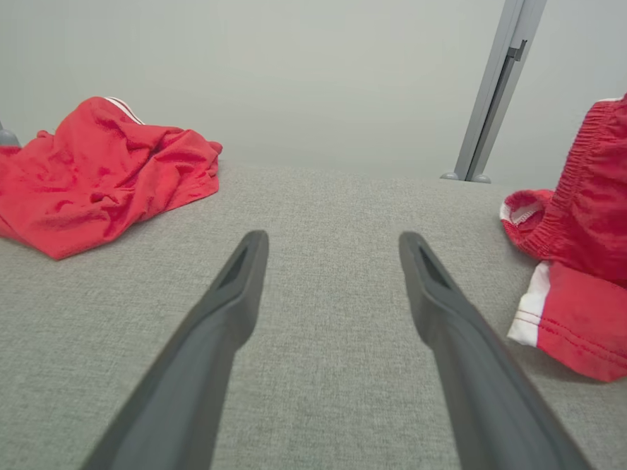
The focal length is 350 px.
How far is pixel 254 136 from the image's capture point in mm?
709

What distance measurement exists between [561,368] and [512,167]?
59.5cm

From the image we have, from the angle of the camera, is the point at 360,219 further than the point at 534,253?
Yes

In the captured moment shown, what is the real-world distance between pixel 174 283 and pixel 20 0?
0.717m

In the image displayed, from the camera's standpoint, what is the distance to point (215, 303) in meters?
0.083

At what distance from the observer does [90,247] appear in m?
0.279

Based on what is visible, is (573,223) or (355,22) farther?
(355,22)

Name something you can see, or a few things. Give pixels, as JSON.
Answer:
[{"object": "gathered waistband", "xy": [568, 179]}]

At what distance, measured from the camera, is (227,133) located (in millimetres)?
711

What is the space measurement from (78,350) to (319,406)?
0.145 metres

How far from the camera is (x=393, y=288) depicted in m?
0.248

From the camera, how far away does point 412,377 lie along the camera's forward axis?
196 mm

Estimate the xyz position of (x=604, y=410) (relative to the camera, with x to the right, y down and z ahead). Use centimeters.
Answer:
(16.4, 10.0, 18.0)

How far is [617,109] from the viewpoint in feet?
0.684

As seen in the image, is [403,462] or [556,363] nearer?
[403,462]

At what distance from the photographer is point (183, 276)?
0.257 metres

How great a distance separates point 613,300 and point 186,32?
2.307 ft

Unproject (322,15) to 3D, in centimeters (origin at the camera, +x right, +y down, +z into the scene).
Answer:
(1.4, -37.0, 55.9)
